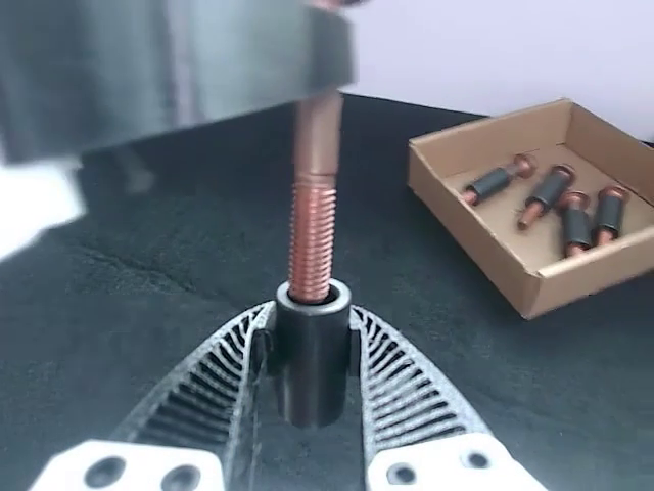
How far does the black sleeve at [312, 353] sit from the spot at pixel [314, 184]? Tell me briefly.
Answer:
I get 44 mm.
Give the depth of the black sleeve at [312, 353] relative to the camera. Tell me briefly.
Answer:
Looks like 119 mm.
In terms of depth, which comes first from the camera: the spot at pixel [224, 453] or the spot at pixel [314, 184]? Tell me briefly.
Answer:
The spot at pixel [224, 453] is nearer.
